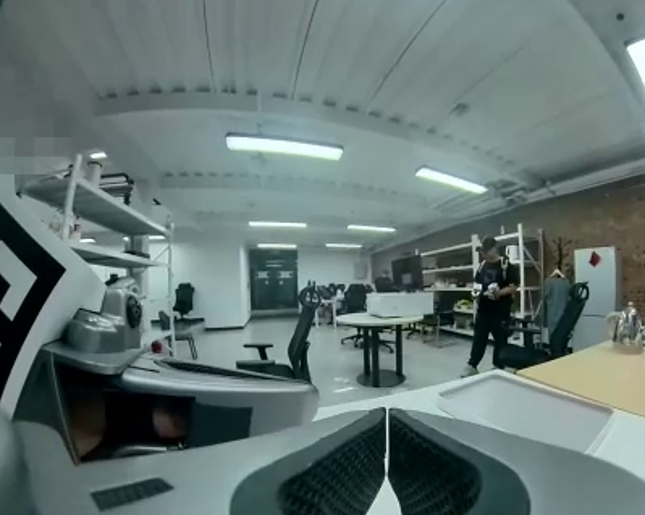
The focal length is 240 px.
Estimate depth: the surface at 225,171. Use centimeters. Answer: 383.1 centimeters
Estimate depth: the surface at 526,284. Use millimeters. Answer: 3082 millimeters
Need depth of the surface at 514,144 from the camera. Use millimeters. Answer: 2345 millimeters
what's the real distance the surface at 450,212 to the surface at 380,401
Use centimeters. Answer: 470.1 centimeters
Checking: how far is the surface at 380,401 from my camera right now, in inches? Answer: 23.5 inches
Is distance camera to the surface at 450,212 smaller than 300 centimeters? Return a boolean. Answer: false
